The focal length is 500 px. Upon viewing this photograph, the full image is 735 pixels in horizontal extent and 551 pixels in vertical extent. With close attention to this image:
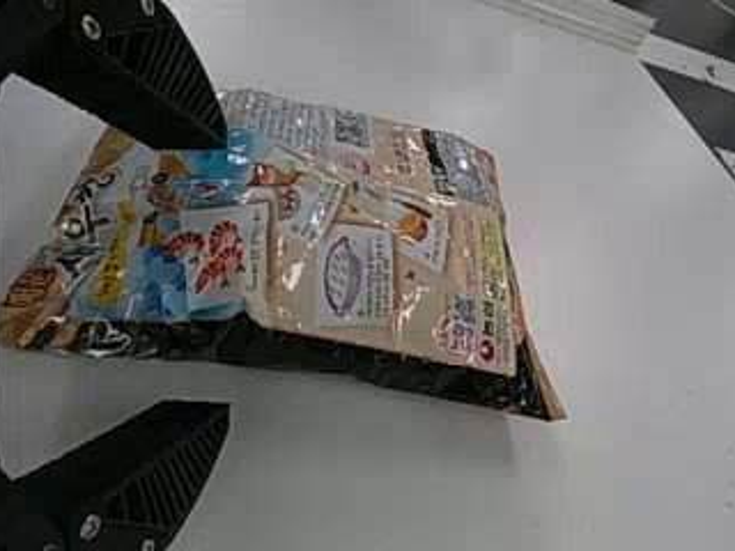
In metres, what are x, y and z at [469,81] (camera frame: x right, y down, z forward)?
(0.093, -0.176, 0.444)

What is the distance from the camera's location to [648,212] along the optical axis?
0.388m

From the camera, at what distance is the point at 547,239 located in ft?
1.081

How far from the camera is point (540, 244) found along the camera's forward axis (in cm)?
32.5

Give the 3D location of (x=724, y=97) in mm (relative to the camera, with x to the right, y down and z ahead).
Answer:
(2286, -1143, 2982)

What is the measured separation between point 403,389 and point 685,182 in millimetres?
382

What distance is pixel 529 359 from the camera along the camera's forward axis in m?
0.219

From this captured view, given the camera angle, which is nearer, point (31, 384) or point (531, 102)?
point (31, 384)

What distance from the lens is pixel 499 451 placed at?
0.725ft

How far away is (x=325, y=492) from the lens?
191mm

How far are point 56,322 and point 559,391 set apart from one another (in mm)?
225

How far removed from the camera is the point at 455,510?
0.654 ft

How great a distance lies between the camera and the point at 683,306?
32.4 centimetres

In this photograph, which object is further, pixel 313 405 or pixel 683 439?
pixel 683 439

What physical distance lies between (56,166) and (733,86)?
13.561 feet

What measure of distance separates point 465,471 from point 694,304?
230 mm

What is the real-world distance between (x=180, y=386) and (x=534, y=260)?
8.59 inches

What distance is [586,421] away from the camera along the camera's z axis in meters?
0.244

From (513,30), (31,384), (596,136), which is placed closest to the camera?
(31,384)

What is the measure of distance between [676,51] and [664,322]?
3895 mm

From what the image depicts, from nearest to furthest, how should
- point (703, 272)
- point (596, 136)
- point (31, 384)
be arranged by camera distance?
point (31, 384), point (703, 272), point (596, 136)

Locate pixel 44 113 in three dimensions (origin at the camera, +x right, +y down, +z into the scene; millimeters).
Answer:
(-165, -84, 270)
